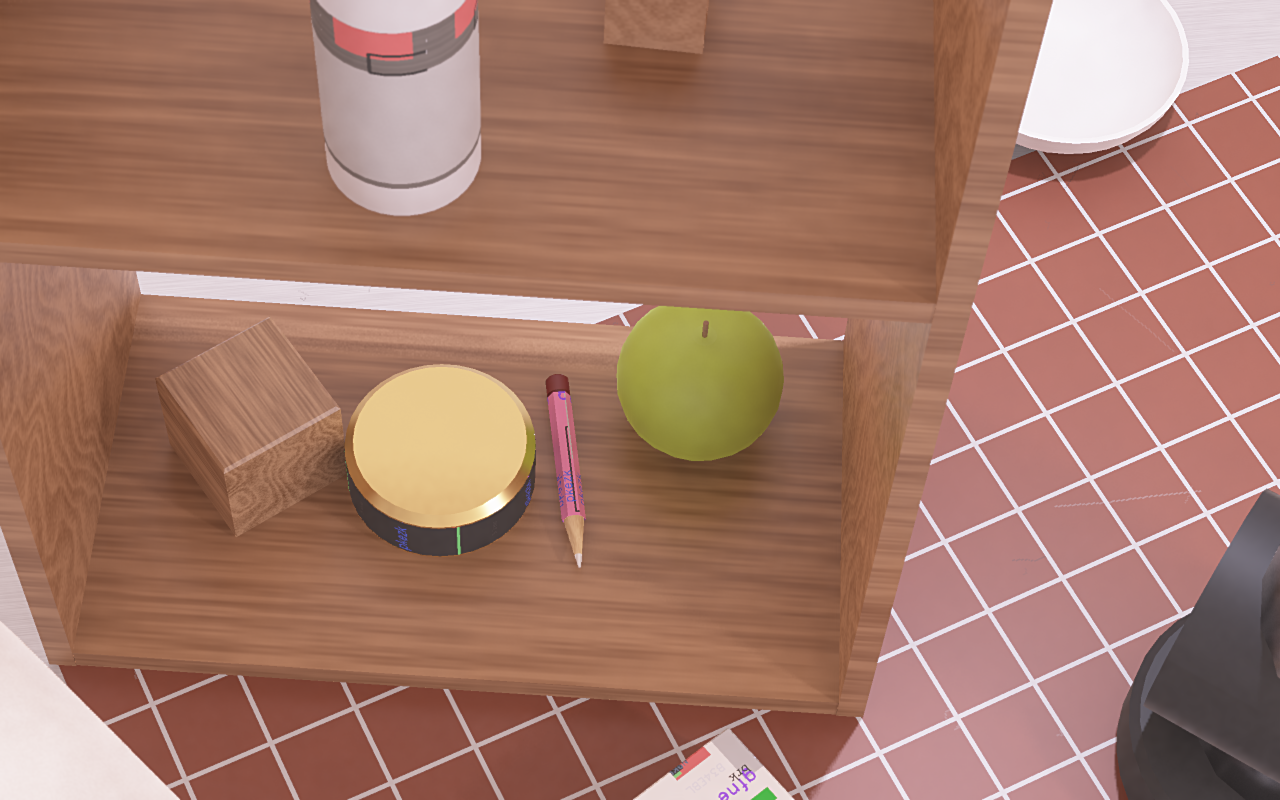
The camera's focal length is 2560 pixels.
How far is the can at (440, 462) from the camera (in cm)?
117.3
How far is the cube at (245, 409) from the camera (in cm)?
117.0
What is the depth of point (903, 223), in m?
0.869
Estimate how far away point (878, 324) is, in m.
1.048
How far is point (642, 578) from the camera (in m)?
1.143
